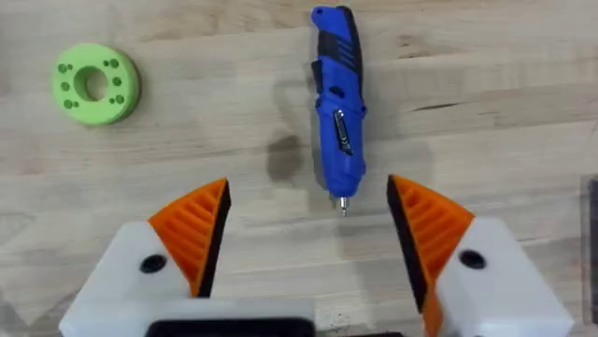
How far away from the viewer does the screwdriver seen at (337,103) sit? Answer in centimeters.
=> 35.6 cm
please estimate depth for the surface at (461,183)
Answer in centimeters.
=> 41.0 cm
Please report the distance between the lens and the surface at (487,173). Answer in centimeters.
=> 40.9 cm
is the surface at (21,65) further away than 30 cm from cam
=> Yes
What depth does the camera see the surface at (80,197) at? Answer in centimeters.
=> 41.1 cm
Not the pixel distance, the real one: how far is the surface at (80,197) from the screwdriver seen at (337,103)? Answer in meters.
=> 0.325 m
